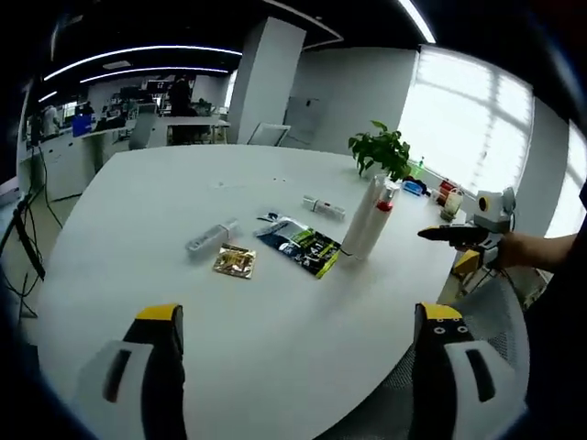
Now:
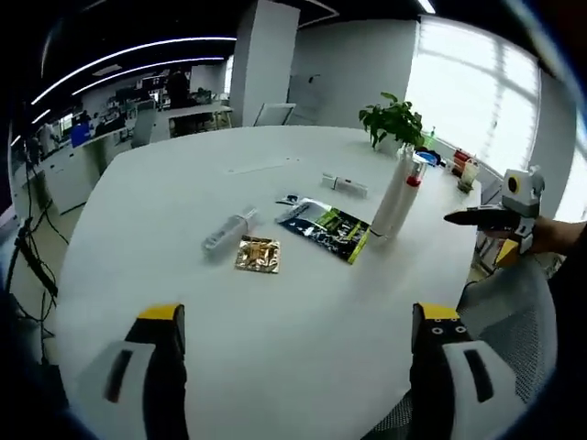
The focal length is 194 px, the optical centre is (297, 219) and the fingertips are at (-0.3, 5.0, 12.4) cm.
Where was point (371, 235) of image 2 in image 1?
[341, 254]
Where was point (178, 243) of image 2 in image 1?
[164, 243]
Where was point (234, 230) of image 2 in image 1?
[216, 236]
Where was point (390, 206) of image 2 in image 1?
[359, 228]
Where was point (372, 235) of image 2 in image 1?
[342, 254]
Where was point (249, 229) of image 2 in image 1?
[230, 238]
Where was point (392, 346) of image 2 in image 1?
[360, 356]
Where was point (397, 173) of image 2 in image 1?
[366, 197]
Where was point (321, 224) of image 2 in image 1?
[296, 241]
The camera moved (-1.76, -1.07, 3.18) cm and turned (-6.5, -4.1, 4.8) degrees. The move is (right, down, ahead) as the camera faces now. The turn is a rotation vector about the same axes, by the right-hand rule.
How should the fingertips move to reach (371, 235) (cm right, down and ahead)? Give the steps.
Match in image 1: (341, 254)
Lens distortion: too large to triangulate
Depth by eye ~ 31.7 cm
Right of the camera ~ 12.6 cm
Down from the camera ~ 2.7 cm
From the fingertips = (right, down, depth) - fingertips = (12.6, 2.7, 31.7) - (-0.3, 5.0, 12.4) = (12.9, -2.3, 19.3) cm
Would closing now pinch that exact spot? no
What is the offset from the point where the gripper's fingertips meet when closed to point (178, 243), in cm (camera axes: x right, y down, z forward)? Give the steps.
Match in image 1: (164, 243)
Lens distortion: too large to triangulate
Depth by eye ~ 27.8 cm
Right of the camera ~ -19.9 cm
Down from the camera ~ 4.0 cm
From the fingertips = (right, down, depth) - fingertips = (-19.9, 4.0, 27.8) - (-0.3, 5.0, 12.4) = (-19.6, -1.0, 15.4) cm
Would closing now pinch that exact spot? no
